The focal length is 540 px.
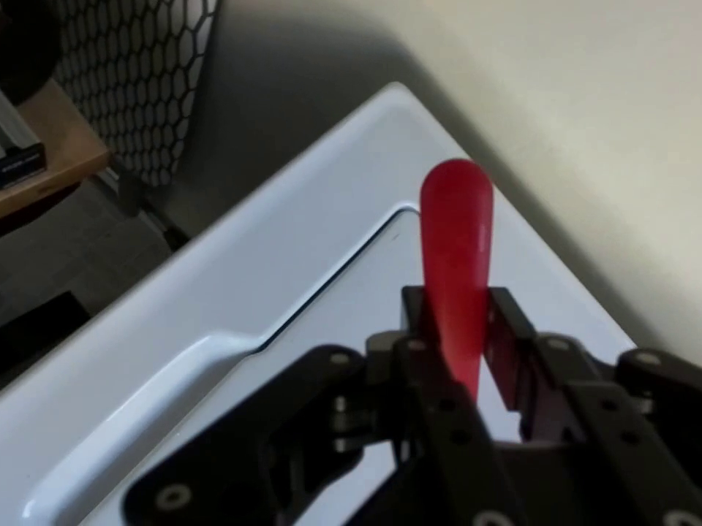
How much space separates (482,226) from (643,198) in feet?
1.292

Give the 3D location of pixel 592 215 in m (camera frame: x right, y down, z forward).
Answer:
(0.234, -0.046, 0.519)

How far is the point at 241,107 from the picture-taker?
0.725 metres

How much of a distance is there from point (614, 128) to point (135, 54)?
0.581 meters

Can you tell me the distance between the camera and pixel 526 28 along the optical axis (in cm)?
43.4

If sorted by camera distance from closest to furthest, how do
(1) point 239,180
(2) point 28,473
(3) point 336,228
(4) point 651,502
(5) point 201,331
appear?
1. (4) point 651,502
2. (2) point 28,473
3. (5) point 201,331
4. (3) point 336,228
5. (1) point 239,180

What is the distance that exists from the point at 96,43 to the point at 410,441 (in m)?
0.818

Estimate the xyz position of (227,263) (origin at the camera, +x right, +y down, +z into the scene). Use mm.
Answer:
(-81, 0, 349)

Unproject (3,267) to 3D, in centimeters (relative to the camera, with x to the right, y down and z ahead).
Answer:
(-71.2, 0.8, 110.5)

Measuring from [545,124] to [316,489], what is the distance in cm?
44.7

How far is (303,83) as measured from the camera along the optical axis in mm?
623

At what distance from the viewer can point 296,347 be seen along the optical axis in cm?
35.5

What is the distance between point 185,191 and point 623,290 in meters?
0.759

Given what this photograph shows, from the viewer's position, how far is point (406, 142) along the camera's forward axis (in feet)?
1.476

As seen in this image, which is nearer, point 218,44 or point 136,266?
point 218,44

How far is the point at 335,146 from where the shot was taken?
41.5cm

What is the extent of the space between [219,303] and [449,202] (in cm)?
22.1

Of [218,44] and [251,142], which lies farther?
[251,142]

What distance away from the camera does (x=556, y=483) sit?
87 millimetres

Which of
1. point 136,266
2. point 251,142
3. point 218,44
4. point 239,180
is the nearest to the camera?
point 218,44

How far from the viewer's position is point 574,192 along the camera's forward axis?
1.687ft

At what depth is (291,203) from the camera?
384mm

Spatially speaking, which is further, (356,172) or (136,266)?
(136,266)
